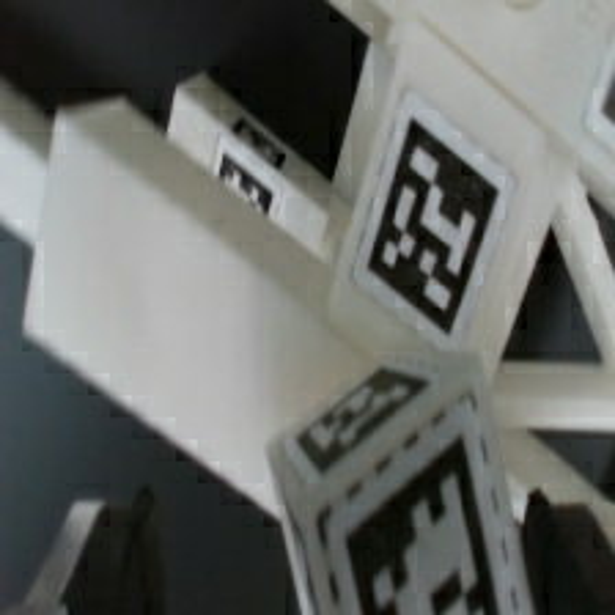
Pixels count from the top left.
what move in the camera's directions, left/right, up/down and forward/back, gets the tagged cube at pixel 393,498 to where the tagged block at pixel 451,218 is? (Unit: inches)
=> Right by 0.6in, then up by 0.9in, then forward by 1.0in.
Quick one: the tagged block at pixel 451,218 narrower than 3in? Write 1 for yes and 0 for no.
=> 1
